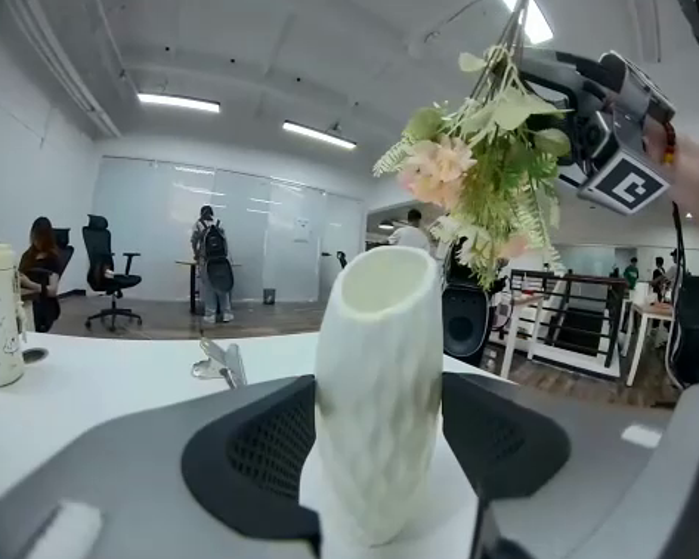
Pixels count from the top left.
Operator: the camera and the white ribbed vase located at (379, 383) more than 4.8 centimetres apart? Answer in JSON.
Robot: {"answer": true}
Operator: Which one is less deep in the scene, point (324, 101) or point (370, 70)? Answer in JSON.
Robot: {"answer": "point (370, 70)"}
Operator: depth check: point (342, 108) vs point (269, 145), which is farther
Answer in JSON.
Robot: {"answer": "point (269, 145)"}
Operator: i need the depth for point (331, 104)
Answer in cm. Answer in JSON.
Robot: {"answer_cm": 319}
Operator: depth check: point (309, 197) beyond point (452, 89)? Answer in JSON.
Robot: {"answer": true}
